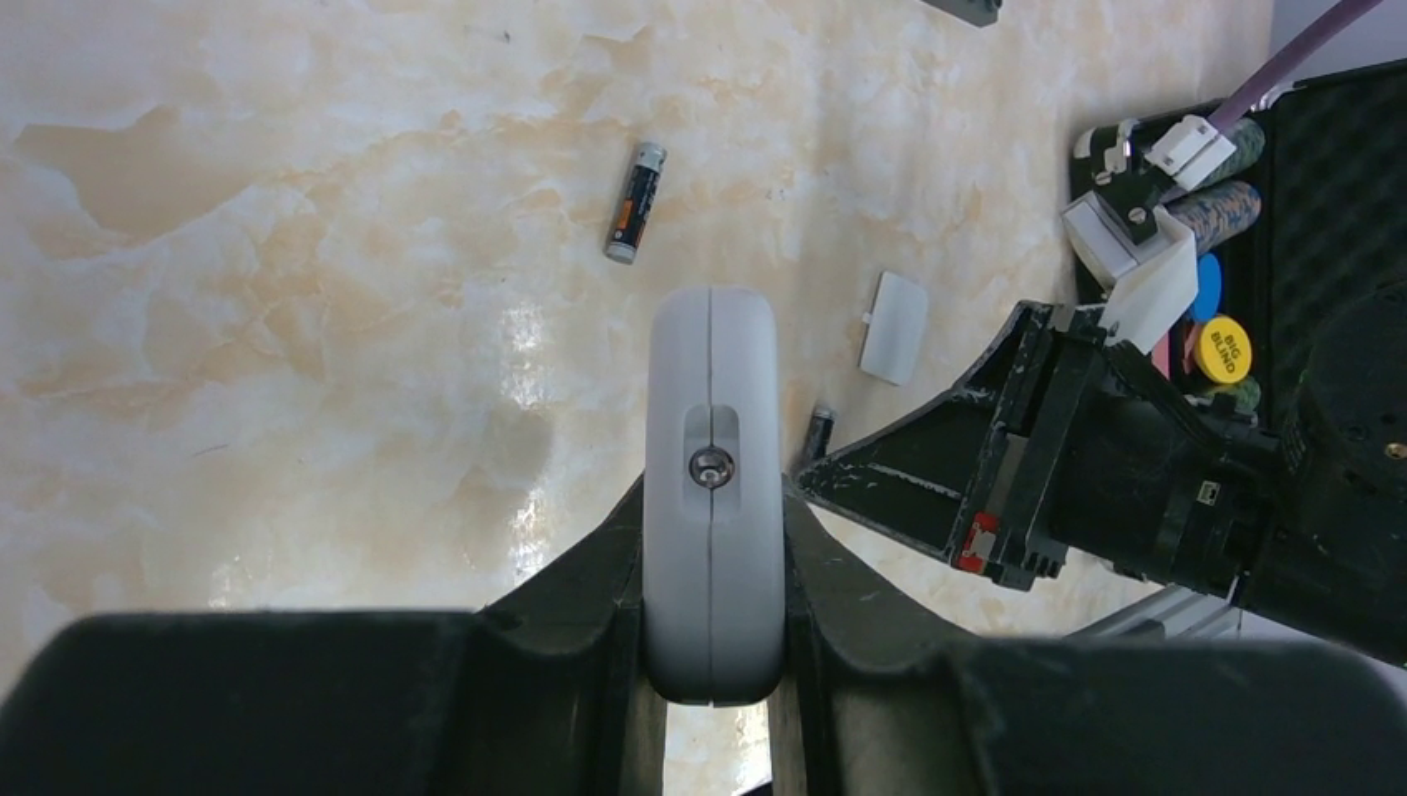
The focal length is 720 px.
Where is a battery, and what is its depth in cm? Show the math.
Location: (628, 231)
Edge pixels: (617, 261), (655, 144)
Size in pixels = sqrt((655 - 617)^2 + (261 - 144)^2) = 123 px
True size ≈ 4.4 cm
Distance = focal length * true size / size in pixels = 720 * 4.4 / 123 = 25.8 cm
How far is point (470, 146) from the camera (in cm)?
22.0
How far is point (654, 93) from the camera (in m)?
0.257
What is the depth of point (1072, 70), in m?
0.427
